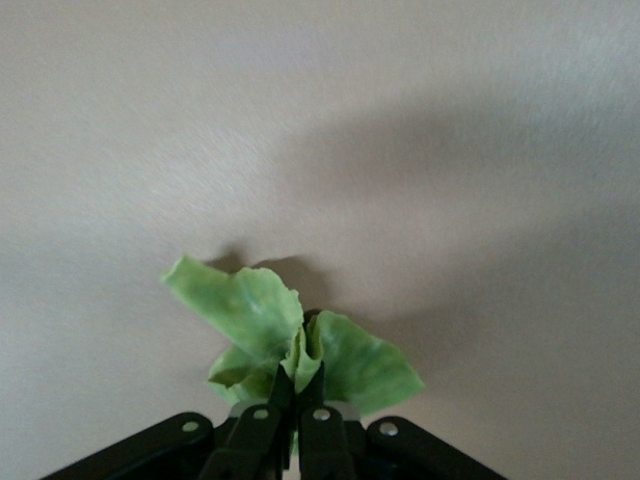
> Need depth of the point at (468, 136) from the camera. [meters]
0.147 metres
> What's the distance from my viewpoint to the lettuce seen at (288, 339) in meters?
0.158 metres
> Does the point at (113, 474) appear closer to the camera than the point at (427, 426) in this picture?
yes
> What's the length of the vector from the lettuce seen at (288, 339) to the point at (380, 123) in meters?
0.090 metres
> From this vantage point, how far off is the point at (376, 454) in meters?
0.107 metres
